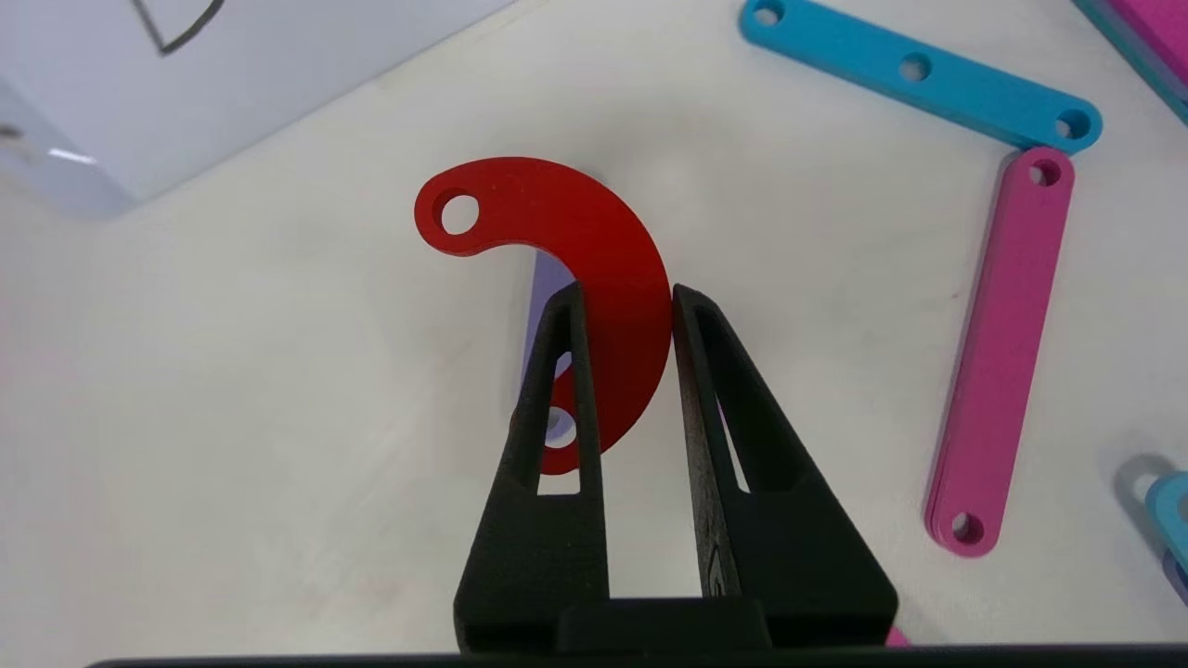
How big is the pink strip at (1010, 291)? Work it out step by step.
Physical span ≈ 12.9 cm
Edges: (956, 553), (1041, 147)
Apparent span = √((1041 - 956)² + (553 - 147)²) = 415 px
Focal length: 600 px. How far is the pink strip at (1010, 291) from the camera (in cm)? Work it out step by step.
Depth = focal length · physical span / apparent span = 600 · 12.9 / 415 = 18.7 cm
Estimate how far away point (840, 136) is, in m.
0.200
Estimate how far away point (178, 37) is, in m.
0.185
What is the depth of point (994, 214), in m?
0.192
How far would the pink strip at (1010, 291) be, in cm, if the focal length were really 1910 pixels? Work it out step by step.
Depth = focal length · physical span / apparent span = 1910 · 12.9 / 415 = 59.4 cm
